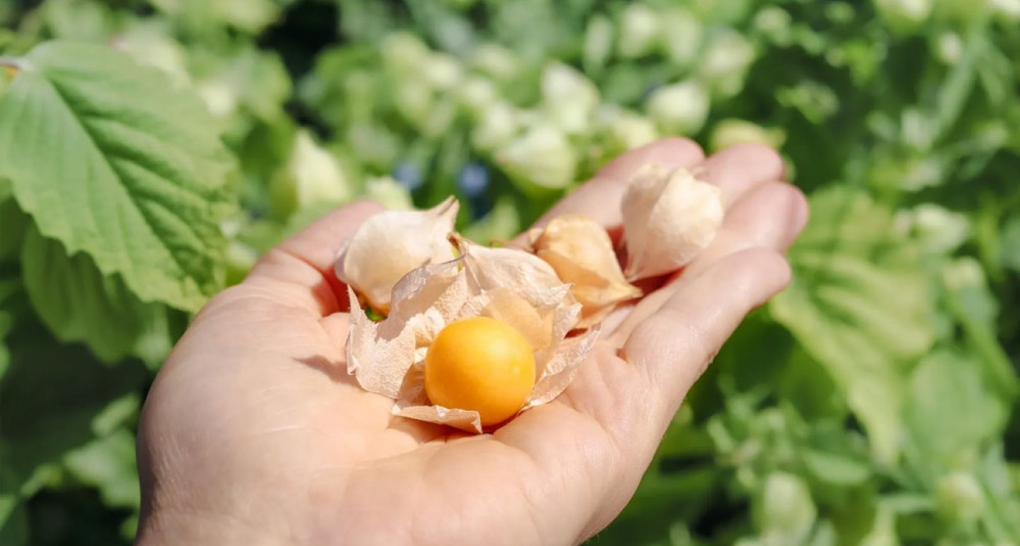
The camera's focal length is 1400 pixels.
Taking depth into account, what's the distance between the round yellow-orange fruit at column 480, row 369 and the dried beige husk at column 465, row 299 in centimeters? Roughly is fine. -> 2 centimeters
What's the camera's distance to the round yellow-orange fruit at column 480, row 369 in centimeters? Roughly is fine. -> 22 centimeters
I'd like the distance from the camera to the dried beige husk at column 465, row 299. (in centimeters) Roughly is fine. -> 24 centimeters
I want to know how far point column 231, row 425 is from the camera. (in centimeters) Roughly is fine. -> 21 centimeters
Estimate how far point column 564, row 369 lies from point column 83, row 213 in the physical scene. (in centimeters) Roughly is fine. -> 9 centimeters
